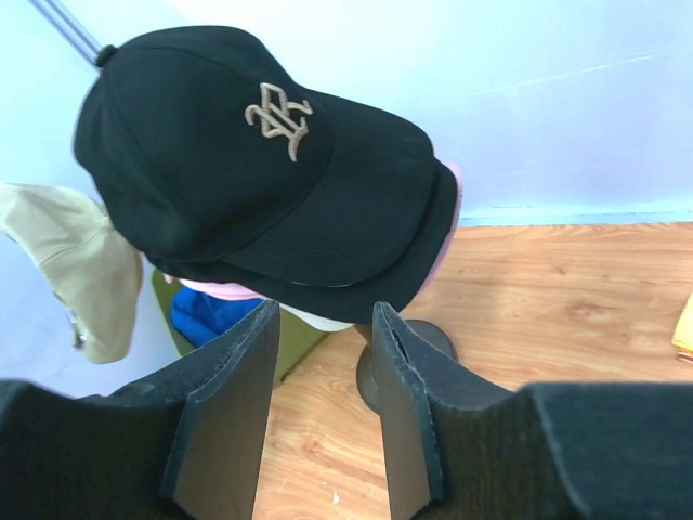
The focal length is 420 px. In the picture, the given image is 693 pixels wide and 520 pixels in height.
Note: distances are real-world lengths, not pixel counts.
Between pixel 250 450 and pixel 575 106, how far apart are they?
22.72 inches

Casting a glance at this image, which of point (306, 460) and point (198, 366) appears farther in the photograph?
point (306, 460)

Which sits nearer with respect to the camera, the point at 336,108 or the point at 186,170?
the point at 186,170

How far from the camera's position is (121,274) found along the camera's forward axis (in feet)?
1.450

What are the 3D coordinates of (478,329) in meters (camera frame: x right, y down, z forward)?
(0.197, 0.106, 0.615)

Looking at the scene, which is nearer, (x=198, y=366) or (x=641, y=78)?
(x=198, y=366)

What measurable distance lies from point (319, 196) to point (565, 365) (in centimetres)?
42.0

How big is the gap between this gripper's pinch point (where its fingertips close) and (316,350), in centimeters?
61.4

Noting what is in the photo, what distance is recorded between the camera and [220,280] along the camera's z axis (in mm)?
321

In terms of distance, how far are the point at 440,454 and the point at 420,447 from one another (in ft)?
0.036

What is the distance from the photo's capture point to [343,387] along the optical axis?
0.668 metres

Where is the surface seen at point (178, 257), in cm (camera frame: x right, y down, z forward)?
(-11.5, 0.0, 29.4)

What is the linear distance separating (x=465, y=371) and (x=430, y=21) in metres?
0.535

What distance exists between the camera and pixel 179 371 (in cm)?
8.6

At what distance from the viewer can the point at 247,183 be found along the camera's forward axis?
26.3 cm

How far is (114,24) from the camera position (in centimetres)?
74.2

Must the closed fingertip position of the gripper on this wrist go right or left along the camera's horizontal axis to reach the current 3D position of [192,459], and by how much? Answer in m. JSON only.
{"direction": "left", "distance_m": 0.017}

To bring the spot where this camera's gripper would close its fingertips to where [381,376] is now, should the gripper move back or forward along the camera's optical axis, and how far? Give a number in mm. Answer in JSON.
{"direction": "back", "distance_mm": 31}

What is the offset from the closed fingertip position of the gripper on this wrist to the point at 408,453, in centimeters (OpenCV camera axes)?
(1.8, 1.5, -7.5)

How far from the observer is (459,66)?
0.545 metres

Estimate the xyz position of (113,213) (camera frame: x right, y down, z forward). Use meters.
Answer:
(-0.171, -0.032, 0.311)

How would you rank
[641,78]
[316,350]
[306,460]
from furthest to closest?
1. [316,350]
2. [306,460]
3. [641,78]

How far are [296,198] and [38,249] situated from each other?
28.2 centimetres

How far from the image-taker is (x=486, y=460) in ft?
0.149

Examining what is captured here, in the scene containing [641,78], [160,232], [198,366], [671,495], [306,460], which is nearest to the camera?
[671,495]

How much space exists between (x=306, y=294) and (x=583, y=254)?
18.90 inches

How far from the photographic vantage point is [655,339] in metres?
0.494
